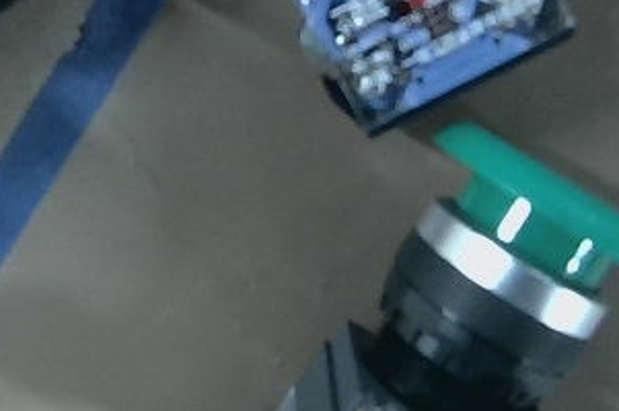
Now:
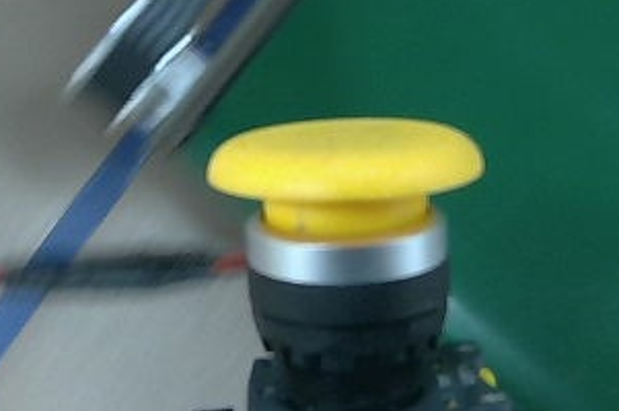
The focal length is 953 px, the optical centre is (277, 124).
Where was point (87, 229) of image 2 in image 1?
out of view
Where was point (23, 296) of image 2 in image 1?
out of view
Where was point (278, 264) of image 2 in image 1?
moved
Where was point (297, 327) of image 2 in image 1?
moved
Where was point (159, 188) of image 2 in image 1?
out of view
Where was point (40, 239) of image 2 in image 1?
out of view
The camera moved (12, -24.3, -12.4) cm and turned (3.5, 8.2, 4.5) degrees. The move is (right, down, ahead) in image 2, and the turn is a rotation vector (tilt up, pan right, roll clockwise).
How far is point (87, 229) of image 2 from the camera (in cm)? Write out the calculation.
In image 1: out of view, so can't triangulate
Depth ≈ 28.0 cm
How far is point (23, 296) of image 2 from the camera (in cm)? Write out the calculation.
In image 1: out of view, so can't triangulate
Depth ≈ 28.0 cm
